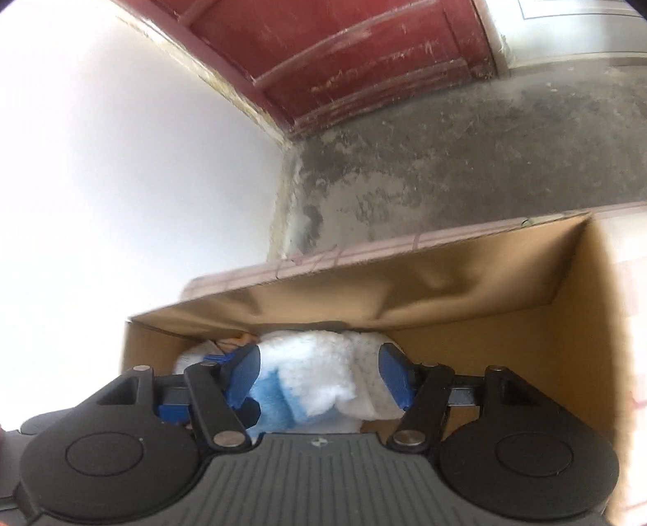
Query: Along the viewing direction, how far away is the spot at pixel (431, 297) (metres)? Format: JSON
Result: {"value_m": 0.143}
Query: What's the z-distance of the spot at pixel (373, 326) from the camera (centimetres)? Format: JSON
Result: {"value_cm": 19.1}
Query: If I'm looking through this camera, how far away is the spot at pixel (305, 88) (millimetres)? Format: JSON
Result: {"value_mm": 874}
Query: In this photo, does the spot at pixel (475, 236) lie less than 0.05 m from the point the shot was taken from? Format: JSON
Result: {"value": false}
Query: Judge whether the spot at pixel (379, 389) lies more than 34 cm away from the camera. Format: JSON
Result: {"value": false}
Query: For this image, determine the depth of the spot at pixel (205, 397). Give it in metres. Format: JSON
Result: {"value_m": 0.069}
